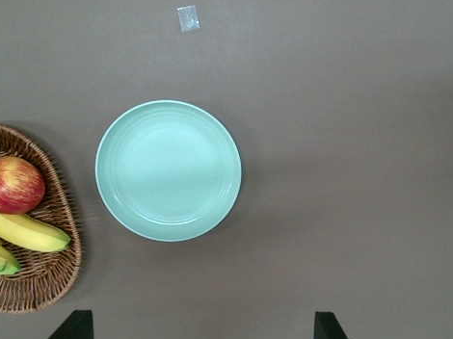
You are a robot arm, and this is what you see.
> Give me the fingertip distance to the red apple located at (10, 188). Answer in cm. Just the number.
39.4
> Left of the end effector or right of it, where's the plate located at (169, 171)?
left
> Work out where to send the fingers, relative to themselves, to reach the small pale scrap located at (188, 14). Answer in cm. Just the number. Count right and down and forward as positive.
-4.3, -24.8, 34.8
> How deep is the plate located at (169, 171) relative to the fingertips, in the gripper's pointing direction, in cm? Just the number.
37.2
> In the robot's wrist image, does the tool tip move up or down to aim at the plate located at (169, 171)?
up
